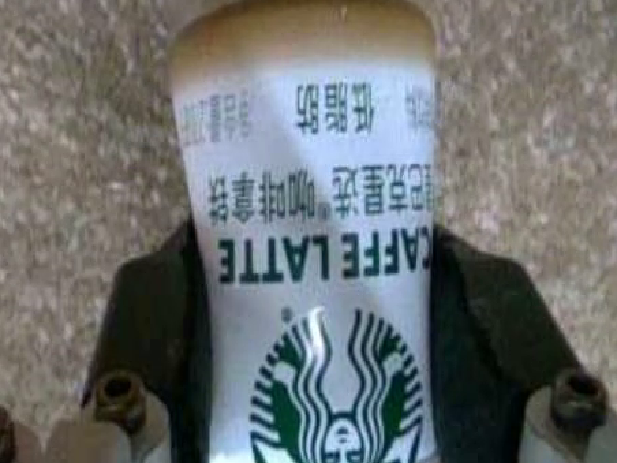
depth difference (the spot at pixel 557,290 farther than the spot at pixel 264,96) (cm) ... 4.3
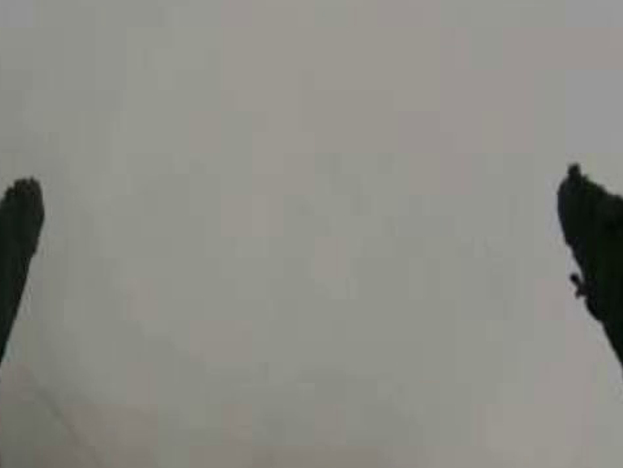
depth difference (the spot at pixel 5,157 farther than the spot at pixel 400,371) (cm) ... 11.6
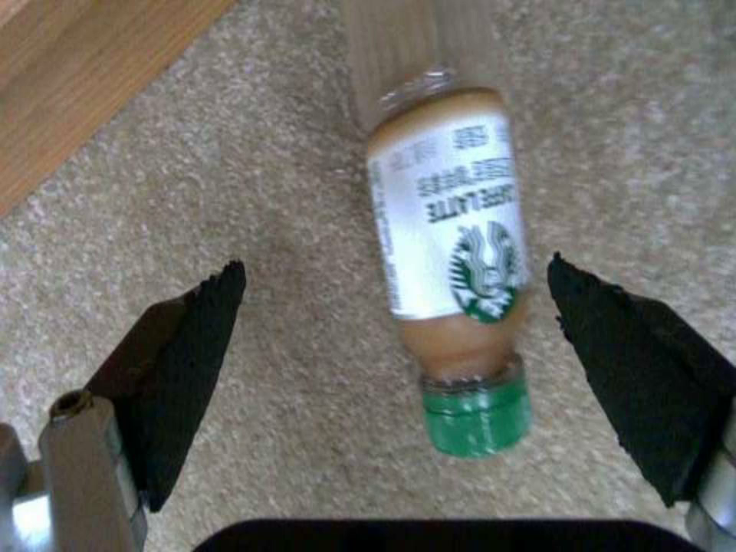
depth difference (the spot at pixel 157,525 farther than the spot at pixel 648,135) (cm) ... 2.5
